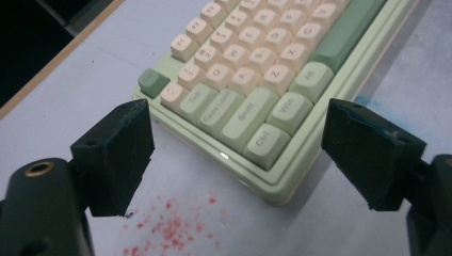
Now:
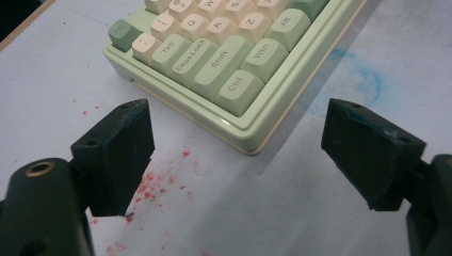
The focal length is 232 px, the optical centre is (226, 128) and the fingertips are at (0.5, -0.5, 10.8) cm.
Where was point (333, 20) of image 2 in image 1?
[356, 72]
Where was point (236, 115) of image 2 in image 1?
[264, 169]
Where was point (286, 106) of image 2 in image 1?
[313, 156]
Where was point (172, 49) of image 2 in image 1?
[199, 99]
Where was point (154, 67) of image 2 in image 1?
[181, 115]
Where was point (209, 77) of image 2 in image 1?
[237, 130]
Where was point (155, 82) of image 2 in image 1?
[182, 131]
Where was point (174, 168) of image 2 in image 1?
[201, 214]
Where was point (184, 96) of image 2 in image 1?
[212, 146]
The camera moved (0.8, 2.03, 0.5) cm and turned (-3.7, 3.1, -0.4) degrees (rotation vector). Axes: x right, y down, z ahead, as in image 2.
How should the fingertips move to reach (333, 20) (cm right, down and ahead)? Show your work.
Match in image 1: (356, 72)
Lens distortion: small
Corrected for the turn = (356, 72) rotated by (3.7, -3.1, 0.4) degrees = (342, 59)
Shift in y = 59 - 20 = 39 px
Pixels from centre = 59 - 128 = -69 px
Depth = (focal length * move down - pixels from centre * move ahead) / shift = (232 * 2.03 - (-69) * 0.5) / 39 = (470.96 - (-34.5)) / 39 = 505.46 / 39 = 13.0 cm
Right of the camera = (x - centre x) * depth / focal length = (333 - 226) * 13.0 / 232 = 6.0 cm
Down from the camera = (y - centre y) * depth / focal length = (20 - 128) * 13.0 / 232 = -6.1 cm
From the fingertips = (right, down, depth) - fingertips = (6.0, -6.1, 13.0) - (0.5, -0.5, 10.8) = (5.5, -5.6, 2.2) cm
Between the fingers? no
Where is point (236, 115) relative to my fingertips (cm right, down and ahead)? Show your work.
Match in image 1: (264, 169)
Lens distortion: small
Corrected for the turn = (264, 169) rotated by (3.7, -3.1, 0.4) degrees = (251, 154)
Shift in y = 154 - 115 = 39 px
Pixels from centre = 154 - 128 = 26 px
Depth = (focal length * move down - pixels from centre * move ahead) / shift = (232 * 2.03 - 26 * 0.5) / 39 = (470.96 - 13) / 39 = 457.96 / 39 = 11.7 cm
Right of the camera = (x - centre x) * depth / focal length = (236 - 226) * 11.7 / 232 = 0.5 cm
Down from the camera = (y - centre y) * depth / focal length = (115 - 128) * 11.7 / 232 = -0.7 cm
From the fingertips = (right, down, depth) - fingertips = (0.5, -0.7, 11.7) - (0.5, -0.5, 10.8) = (0.0, -0.2, 0.9) cm
Between the fingers? maybe
